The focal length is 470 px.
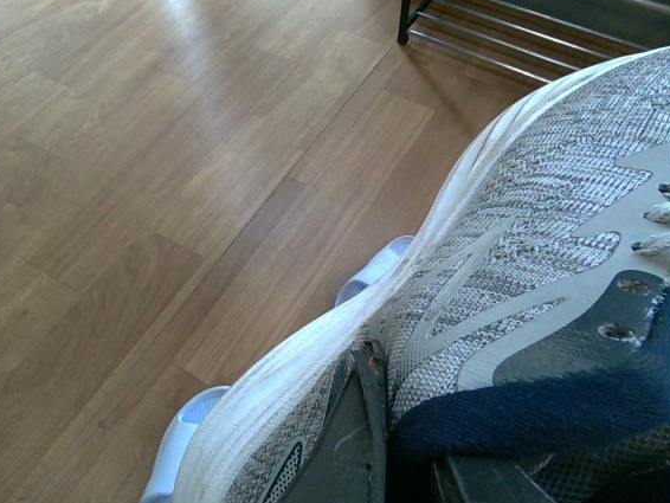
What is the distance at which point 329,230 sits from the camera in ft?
2.302

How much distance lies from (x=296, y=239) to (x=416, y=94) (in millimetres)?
356

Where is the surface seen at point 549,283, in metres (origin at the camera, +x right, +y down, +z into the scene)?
(0.039, 0.006, 0.084)

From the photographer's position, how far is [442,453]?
64mm

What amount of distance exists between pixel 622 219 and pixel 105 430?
625mm

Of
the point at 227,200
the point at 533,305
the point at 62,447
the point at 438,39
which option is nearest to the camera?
the point at 533,305

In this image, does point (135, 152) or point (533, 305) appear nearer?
point (533, 305)

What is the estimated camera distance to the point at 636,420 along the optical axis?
6.4cm

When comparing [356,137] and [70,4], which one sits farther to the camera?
[70,4]

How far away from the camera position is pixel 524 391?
0.214 ft

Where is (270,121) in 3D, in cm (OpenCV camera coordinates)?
(-11.1, -22.5, 81.9)

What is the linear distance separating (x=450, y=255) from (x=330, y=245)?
0.582 meters

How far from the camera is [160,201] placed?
0.742 metres

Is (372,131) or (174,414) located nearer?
(174,414)

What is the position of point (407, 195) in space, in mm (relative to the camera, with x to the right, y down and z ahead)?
(112, -85, 725)

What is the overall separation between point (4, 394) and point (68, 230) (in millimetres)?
246

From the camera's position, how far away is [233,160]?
2.548ft

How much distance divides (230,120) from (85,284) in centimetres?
35.9

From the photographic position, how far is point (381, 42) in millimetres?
917

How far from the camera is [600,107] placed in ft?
0.456

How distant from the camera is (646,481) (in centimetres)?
8.2

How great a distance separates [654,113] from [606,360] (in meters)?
0.094

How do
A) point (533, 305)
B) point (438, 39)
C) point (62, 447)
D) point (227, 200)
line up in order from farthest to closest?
point (438, 39) > point (227, 200) > point (62, 447) > point (533, 305)
